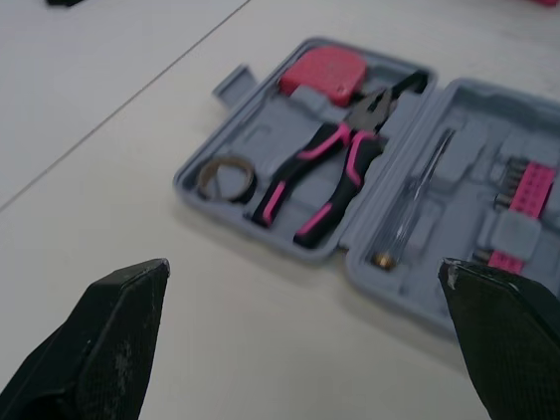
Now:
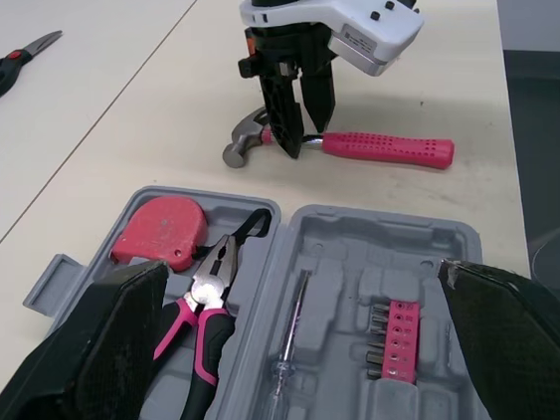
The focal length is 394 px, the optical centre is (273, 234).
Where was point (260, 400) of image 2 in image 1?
[397, 203]
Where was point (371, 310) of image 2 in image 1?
[507, 167]
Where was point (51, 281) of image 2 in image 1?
[234, 83]
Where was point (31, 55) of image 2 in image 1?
out of view
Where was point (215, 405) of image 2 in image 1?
[359, 198]
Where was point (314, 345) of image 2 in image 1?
[452, 177]
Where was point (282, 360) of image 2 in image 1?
[421, 182]
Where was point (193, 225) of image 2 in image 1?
[356, 73]
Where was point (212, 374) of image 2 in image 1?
[360, 177]
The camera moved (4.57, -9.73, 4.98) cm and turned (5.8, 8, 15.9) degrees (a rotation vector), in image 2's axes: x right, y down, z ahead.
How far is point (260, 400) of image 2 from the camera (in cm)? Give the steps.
Match in image 1: (397, 203)
Lens distortion: small
With the camera's turn undone = (397, 203) rotated by (-5.8, -8, -15.9) degrees = (332, 219)
Disparity in y = 219 − 400 = -181 px
Pixels from centre = 219 − 234 = -15 px
Depth = (focal length × move down − pixels from centre × move ahead) ÷ disparity = (394 × (-9.73) − (-15) × 4.98) ÷ (-181) = (-3833.62 − (-74.7)) ÷ (-181) = -3758.92 ÷ (-181) = 20.8 cm
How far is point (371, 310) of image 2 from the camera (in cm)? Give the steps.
Match in image 1: (507, 167)
Lens distortion: small
With the camera's turn undone = (507, 167) rotated by (-5.8, -8, -15.9) degrees = (416, 161)
Disparity in y = 161 − 310 = -149 px
Pixels from centre = 161 − 234 = -73 px
Depth = (focal length × move down − pixels from centre × move ahead) ÷ disparity = (394 × (-9.73) − (-73) × 4.98) ÷ (-149) = (-3833.62 − (-363.54)) ÷ (-149) = -3470.08 ÷ (-149) = 23.3 cm
